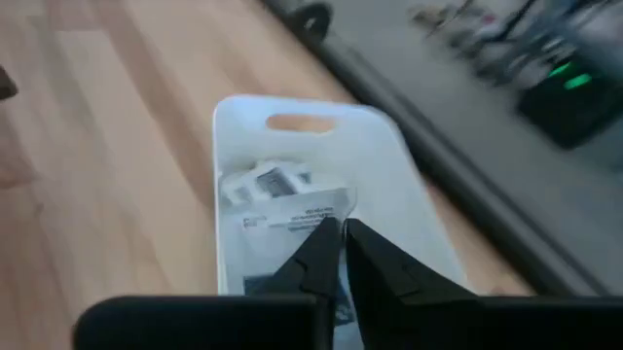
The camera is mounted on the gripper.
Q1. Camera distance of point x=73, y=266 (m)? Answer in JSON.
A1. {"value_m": 0.20}

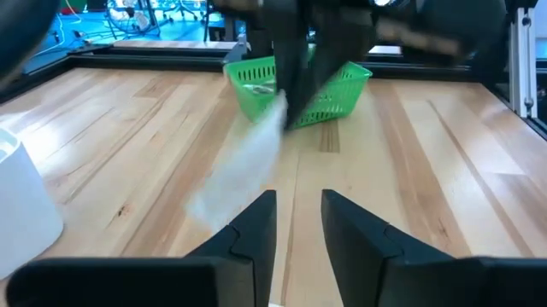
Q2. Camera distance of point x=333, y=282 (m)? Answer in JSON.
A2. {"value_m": 0.19}

